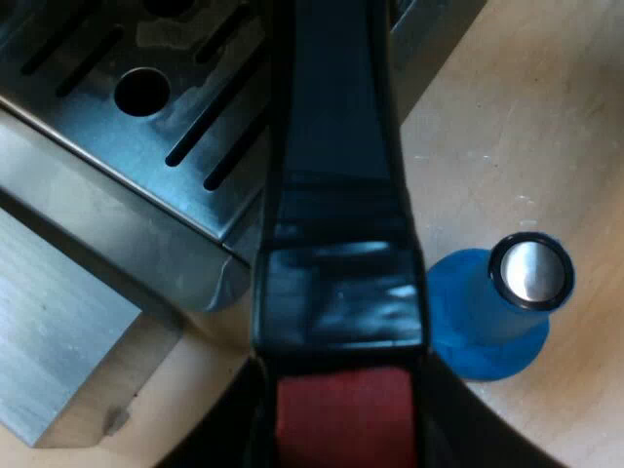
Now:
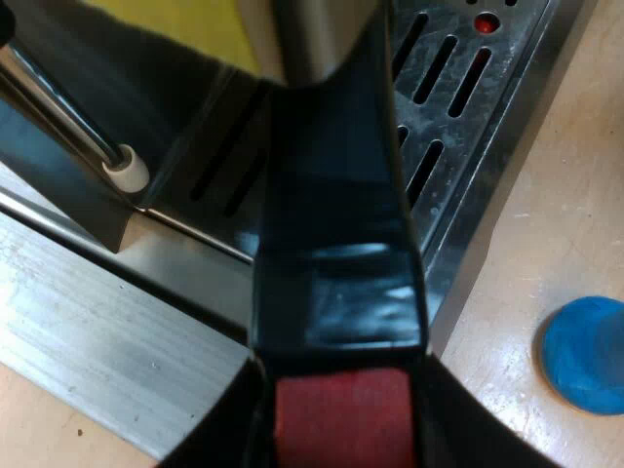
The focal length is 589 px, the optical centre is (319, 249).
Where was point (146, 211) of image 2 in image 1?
out of view
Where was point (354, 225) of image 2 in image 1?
moved
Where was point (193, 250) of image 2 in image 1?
[16, 132]
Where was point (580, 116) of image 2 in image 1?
[505, 59]
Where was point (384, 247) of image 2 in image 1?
moved
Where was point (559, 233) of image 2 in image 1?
[459, 181]
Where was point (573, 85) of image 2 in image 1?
[503, 25]
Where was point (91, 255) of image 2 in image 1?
out of view
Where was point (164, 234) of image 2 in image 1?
out of view
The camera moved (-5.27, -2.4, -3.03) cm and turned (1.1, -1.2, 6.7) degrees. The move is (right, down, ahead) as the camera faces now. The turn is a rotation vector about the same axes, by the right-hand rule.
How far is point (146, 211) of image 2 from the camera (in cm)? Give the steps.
In image 1: out of view, so can't triangulate
Depth by eye ≈ 24.1 cm
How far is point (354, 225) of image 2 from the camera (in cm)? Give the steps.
In image 1: it moved, so can't triangulate
Depth by eye ≈ 9.2 cm
